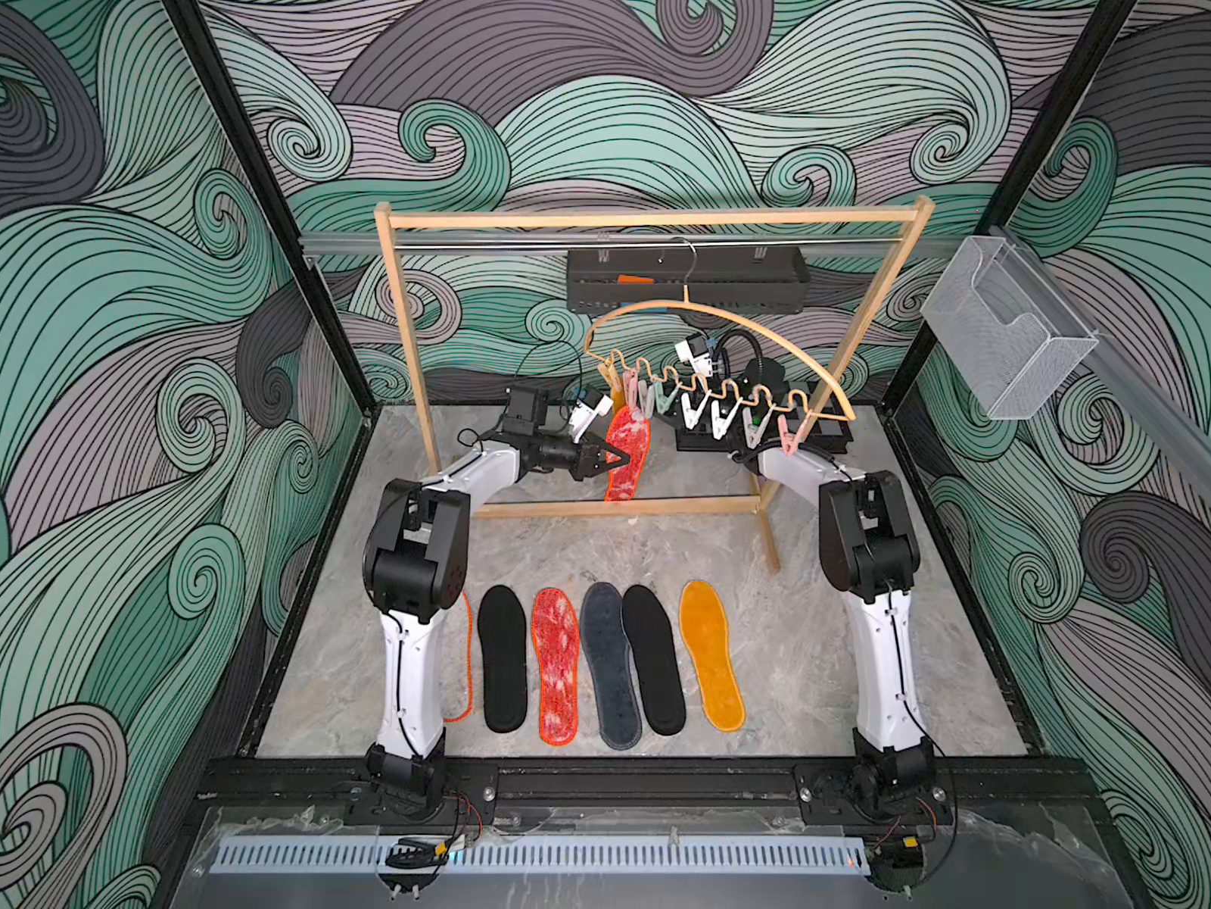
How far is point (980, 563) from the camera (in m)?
0.988
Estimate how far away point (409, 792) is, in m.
0.647
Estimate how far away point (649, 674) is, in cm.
84.2
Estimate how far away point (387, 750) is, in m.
0.642
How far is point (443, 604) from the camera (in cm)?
57.8
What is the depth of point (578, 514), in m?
1.047
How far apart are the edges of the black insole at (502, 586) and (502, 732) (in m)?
0.227
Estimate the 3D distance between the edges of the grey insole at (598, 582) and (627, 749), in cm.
25.8
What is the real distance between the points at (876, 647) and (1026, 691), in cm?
46.8
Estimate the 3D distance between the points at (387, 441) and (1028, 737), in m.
1.236
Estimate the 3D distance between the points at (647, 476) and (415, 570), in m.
0.610
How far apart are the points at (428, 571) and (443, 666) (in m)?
0.364
